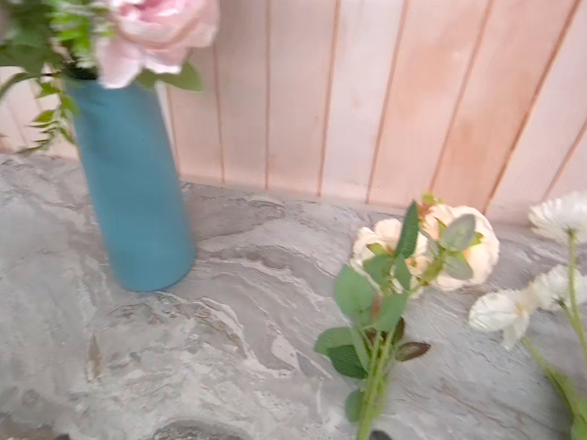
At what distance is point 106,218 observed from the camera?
1.084ft

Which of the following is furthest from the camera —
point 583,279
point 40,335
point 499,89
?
point 499,89

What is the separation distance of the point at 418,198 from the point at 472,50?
16.9 cm

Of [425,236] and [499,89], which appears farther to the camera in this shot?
[499,89]

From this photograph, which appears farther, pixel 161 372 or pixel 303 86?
pixel 303 86

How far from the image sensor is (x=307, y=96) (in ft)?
1.59

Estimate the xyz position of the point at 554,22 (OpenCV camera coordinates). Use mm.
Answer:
(230, -167, 407)

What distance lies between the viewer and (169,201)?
34.4 centimetres

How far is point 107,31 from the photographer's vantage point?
0.465 feet

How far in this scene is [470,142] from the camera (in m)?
0.48

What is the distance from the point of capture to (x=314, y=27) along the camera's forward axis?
439 millimetres

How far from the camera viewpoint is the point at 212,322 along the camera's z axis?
1.203 feet

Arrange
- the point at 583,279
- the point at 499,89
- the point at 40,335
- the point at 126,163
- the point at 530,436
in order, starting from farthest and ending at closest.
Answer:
1. the point at 499,89
2. the point at 583,279
3. the point at 40,335
4. the point at 530,436
5. the point at 126,163

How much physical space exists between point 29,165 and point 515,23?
675mm

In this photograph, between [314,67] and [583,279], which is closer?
[583,279]

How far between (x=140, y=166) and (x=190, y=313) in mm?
153

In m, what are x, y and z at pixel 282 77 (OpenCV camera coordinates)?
(-0.019, -0.163, 0.476)

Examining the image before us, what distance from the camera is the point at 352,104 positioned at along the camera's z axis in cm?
48.0

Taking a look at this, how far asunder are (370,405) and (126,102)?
0.29 metres

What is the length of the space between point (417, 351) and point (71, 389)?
0.30m

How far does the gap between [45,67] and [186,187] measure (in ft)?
1.08

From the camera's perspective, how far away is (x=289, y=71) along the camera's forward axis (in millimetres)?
470

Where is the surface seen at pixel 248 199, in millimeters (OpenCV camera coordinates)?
(-67, -25, 514)
